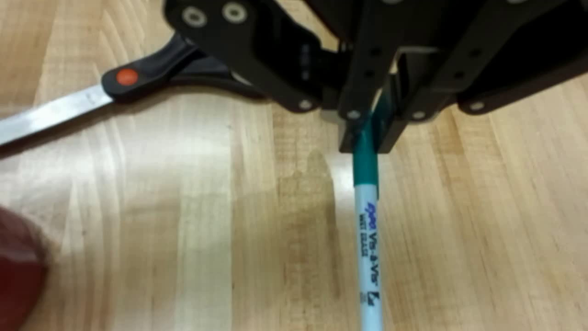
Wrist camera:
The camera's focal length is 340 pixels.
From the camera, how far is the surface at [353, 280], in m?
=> Somewhere near 0.192 metres.
